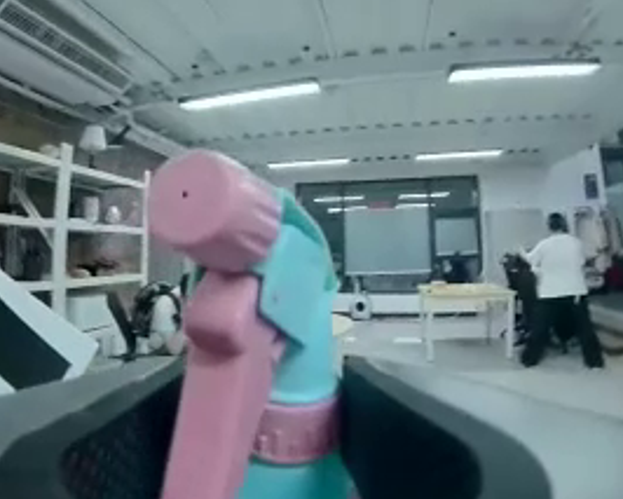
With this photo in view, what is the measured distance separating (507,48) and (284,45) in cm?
207.3

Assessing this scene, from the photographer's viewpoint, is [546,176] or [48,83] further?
[546,176]

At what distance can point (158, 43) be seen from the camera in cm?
255.3

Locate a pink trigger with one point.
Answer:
(195,408)

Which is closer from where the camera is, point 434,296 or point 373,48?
point 373,48

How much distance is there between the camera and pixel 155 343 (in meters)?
2.40

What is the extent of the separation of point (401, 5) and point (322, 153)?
11.110 feet

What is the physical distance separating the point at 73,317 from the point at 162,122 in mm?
3171

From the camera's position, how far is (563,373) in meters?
3.43

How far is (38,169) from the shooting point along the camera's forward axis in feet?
7.80

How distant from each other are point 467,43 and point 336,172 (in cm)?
387.7

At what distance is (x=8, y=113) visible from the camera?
2.30 m

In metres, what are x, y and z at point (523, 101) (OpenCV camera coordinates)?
(2.824, -1.813, 4.069)

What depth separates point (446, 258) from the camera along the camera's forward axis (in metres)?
6.34

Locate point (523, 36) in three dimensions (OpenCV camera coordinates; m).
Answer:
(1.946, -1.793, 2.581)

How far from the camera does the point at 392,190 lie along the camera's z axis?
649.0 cm

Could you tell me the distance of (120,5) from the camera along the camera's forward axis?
1.99m

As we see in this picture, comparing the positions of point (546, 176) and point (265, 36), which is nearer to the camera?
point (265, 36)
